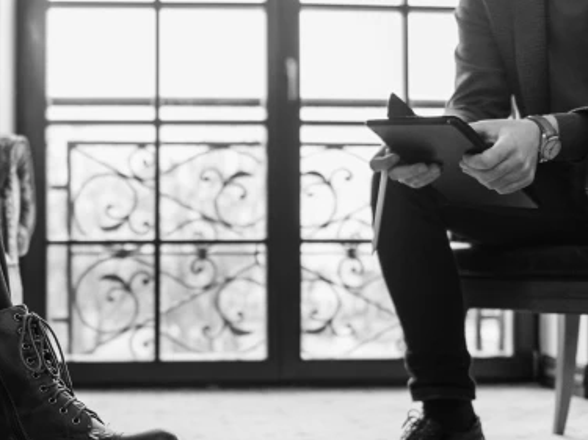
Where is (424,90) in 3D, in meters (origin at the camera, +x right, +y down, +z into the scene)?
(0.43, -0.44, 3.11)

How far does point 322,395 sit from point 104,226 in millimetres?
887

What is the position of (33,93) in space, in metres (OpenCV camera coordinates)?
(-0.84, -0.41, 2.82)

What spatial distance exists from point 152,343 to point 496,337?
1183 millimetres

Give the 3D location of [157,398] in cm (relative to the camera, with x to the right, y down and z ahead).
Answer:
(-40, 52, 255)

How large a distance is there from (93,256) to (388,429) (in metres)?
1.22

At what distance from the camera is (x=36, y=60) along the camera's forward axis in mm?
2833

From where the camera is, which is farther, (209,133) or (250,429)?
(209,133)

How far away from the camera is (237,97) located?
9.81 feet

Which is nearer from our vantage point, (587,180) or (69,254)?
(587,180)

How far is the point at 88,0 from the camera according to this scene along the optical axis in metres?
2.91

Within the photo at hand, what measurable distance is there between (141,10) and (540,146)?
77.1 inches

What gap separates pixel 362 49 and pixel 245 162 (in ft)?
1.83

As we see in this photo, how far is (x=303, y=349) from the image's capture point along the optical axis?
116 inches

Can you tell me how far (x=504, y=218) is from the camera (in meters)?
1.51

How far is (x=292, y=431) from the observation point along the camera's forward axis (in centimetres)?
203

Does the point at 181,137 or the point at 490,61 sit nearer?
the point at 490,61

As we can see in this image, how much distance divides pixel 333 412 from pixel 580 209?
1.07 m

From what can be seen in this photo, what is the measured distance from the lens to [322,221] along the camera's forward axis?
299 centimetres

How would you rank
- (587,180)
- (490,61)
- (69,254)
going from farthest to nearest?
(69,254), (490,61), (587,180)

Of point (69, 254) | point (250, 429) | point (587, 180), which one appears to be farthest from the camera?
point (69, 254)

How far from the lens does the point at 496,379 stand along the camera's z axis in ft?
10.00

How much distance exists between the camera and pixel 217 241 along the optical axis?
2919 mm
